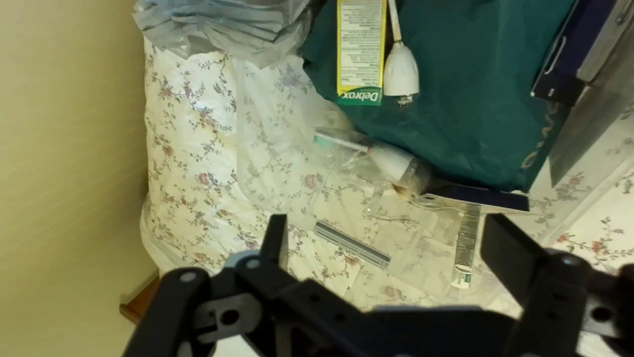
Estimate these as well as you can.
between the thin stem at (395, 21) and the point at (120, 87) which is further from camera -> In terms of distance to the camera, between the thin stem at (395, 21) and the point at (120, 87) the larger belongs to the point at (120, 87).
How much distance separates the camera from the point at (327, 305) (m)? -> The distance between the lens and the point at (327, 305) is 0.088 m.
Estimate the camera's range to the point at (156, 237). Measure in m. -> Looking through the camera, the point at (156, 237) is about 1.194 m away.
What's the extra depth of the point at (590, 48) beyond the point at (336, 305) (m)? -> The point at (590, 48) sits deeper in the scene than the point at (336, 305), by 0.244 m.
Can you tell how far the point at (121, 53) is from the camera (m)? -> The depth at the point at (121, 53) is 1.003 m.
